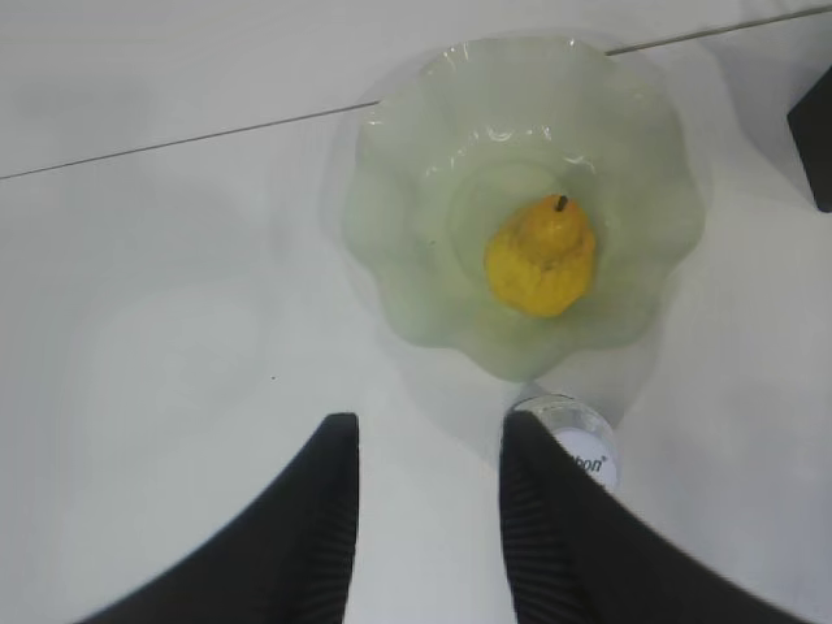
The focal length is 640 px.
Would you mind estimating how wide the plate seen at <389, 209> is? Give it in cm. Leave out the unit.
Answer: 21.0
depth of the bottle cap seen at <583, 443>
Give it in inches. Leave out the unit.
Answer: 9.5
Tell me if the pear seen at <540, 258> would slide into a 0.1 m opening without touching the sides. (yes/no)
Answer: yes
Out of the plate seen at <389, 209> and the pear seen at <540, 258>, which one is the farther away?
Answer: plate
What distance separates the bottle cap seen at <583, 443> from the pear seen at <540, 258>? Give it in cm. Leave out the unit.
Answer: 14.8
